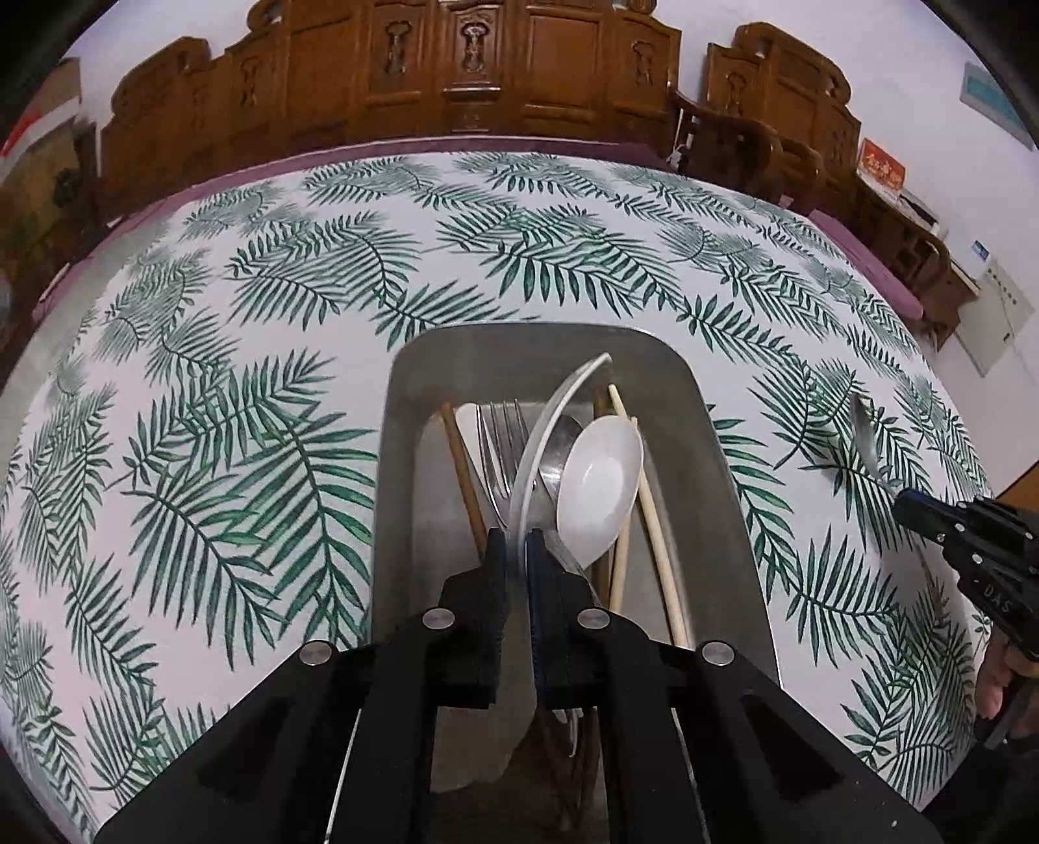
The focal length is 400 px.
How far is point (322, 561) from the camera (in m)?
0.155
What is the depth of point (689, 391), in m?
0.157
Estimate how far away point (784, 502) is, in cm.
18.7
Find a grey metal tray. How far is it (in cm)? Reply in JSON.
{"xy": [416, 403], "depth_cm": 17.4}
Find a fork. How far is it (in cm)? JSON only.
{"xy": [501, 472], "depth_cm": 18.0}
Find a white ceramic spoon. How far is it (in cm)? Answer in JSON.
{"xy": [598, 484], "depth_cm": 16.4}
